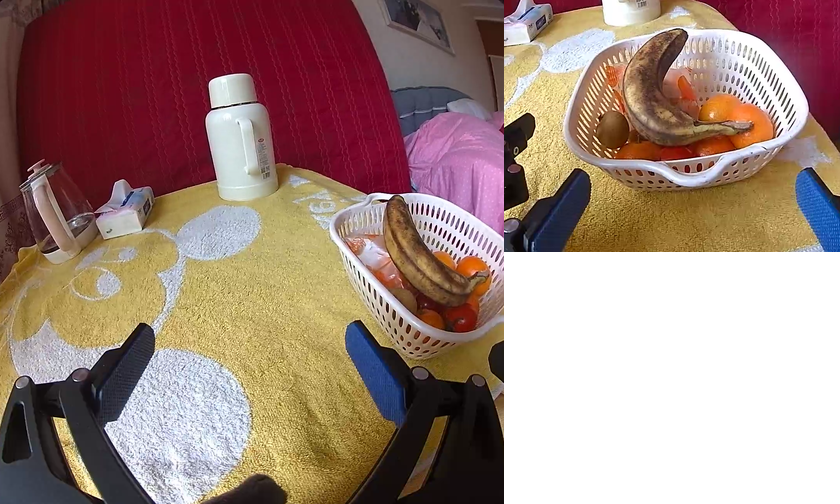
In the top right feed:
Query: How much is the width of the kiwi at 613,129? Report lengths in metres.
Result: 0.025 metres
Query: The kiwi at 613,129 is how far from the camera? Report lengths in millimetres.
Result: 181 millimetres
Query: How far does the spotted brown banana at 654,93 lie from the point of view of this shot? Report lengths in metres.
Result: 0.179 metres
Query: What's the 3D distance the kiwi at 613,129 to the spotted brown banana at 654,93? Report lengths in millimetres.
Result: 41 millimetres
